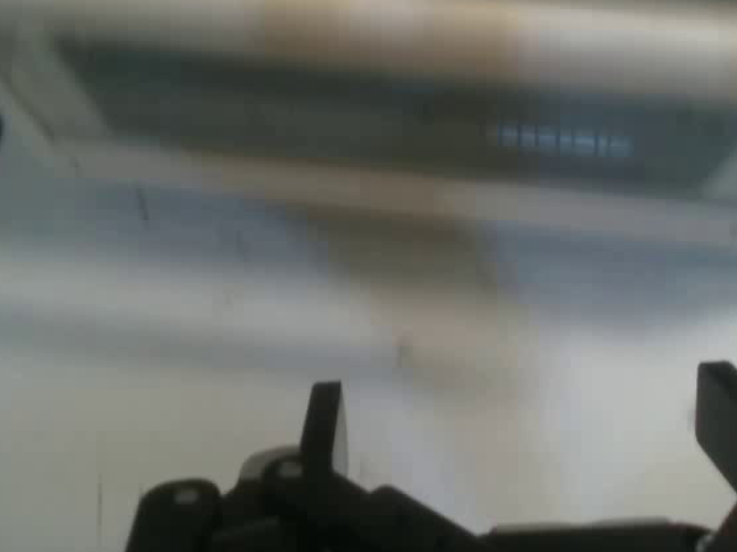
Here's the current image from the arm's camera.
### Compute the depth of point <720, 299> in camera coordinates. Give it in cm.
48.5

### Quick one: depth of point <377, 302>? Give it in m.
0.480

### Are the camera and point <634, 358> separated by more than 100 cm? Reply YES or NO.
NO.

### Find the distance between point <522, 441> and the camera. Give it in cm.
45.9

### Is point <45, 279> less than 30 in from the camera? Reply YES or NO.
YES.

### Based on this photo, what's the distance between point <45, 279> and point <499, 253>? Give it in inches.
10.8

